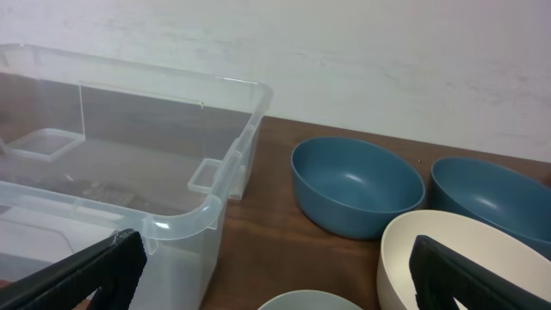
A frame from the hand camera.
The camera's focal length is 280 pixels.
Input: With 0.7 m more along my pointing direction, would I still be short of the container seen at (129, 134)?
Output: No
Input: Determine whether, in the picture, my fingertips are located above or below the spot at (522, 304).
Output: Above
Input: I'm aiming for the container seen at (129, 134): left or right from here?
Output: left
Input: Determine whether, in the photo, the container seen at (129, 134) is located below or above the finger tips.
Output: Above
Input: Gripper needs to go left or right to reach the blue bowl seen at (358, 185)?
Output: right
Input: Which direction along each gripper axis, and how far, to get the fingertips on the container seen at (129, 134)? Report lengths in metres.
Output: 0.227 left, then 0.083 down, then 0.336 forward
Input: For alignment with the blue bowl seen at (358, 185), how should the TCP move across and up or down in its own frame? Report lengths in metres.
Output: 0.125 right, then 0.143 down
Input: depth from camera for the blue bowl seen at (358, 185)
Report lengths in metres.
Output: 0.414
